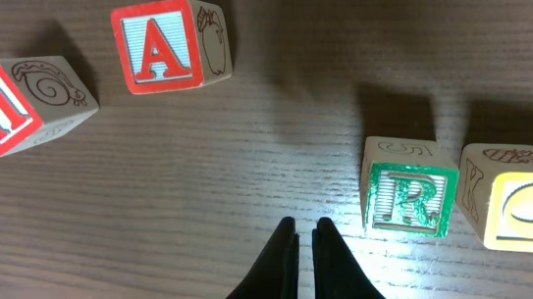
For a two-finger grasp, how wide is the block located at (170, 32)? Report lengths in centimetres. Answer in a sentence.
The breadth of the block located at (170, 32) is about 4.0 centimeters.
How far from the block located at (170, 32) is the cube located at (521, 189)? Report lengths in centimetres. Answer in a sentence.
The block located at (170, 32) lies at a distance from the cube located at (521, 189) of about 12.9 centimeters.
